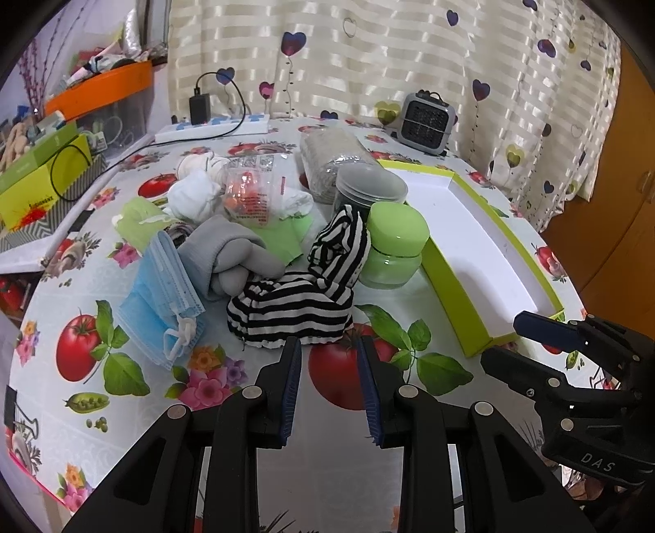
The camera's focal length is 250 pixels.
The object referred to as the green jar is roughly 73 millimetres long.
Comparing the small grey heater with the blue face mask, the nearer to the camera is the blue face mask.
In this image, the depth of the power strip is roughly 428 millimetres.
